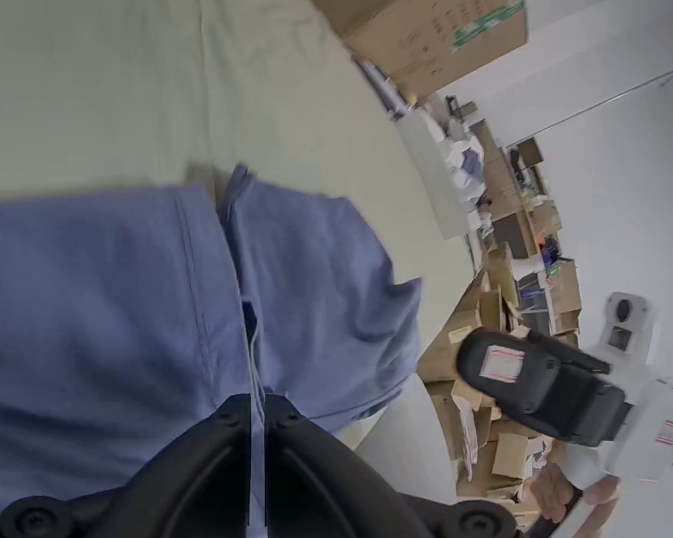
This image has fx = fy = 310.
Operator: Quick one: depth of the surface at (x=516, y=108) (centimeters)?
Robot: 218.9
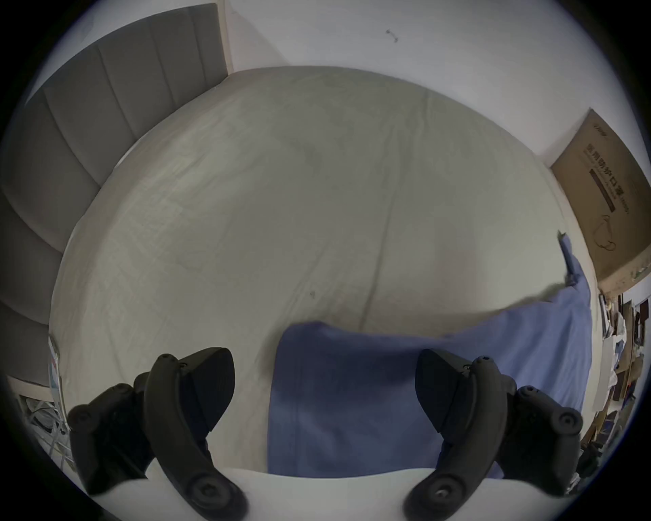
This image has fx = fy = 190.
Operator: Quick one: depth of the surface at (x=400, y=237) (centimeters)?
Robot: 15.6
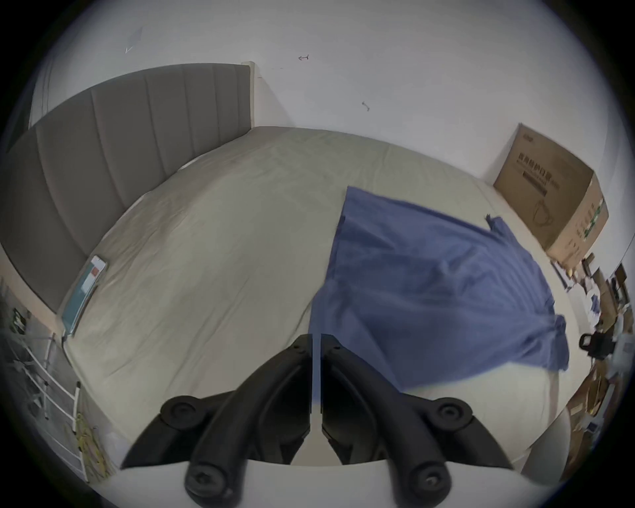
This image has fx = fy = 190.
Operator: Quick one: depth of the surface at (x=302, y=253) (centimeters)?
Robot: 26.1
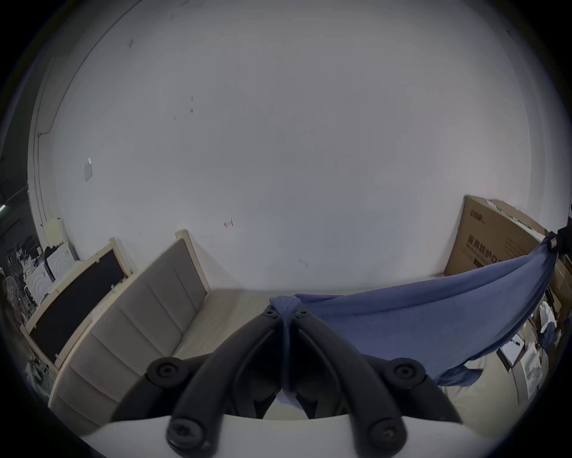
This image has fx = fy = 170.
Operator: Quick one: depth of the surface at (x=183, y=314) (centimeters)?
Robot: 65.2
